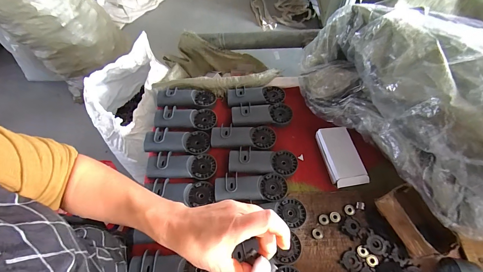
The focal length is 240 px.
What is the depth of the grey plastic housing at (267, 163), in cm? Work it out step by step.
Edge pixels: (228, 163), (298, 164)
Real span: about 16.9 cm
Span in the image = sqrt((298 - 228)^2 + (164 - 163)^2) = 70 px
Depth = focal length * real span / span in the image = 240 * 16.9 / 70 = 57.9 cm
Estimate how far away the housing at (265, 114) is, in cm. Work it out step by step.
Edge pixels: (231, 114), (292, 114)
Real span: about 16.7 cm
Span in the image = 292 - 231 = 61 px
Depth = focal length * real span / span in the image = 240 * 16.7 / 61 = 65.7 cm
